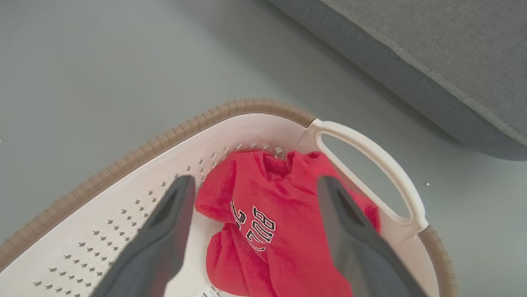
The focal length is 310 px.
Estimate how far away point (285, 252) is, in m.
0.262
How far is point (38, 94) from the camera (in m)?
0.408
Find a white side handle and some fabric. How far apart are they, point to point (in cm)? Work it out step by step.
White side handle: pixel (321, 128), depth ≈ 23.7 cm
Fabric: pixel (270, 265), depth ≈ 28.0 cm
Gap across the image ≈ 12.9 cm
Depth gap = 28.0 − 23.7 = 4.3 cm
Distance = √(gap across the image² + depth gap²) = √(12.9² + 4.3²) = 13.6 cm
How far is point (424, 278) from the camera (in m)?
0.206
